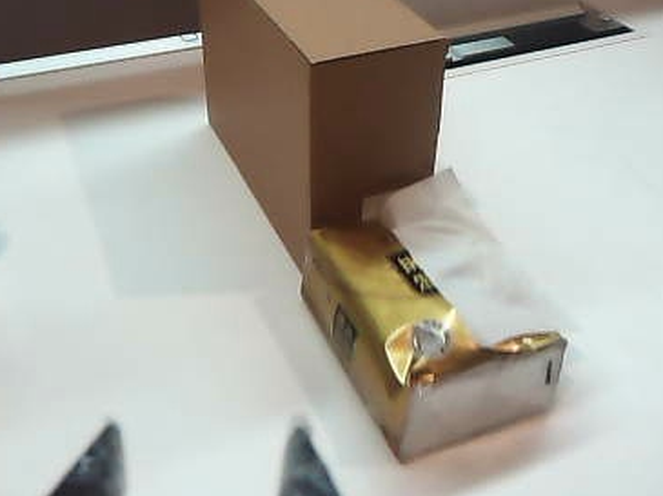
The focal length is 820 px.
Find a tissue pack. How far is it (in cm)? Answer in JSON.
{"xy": [436, 387], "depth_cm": 42.4}
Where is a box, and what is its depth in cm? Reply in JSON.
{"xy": [324, 69], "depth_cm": 47.2}
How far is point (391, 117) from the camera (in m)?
0.507
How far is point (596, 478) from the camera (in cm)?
43.7
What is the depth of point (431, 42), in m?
0.491
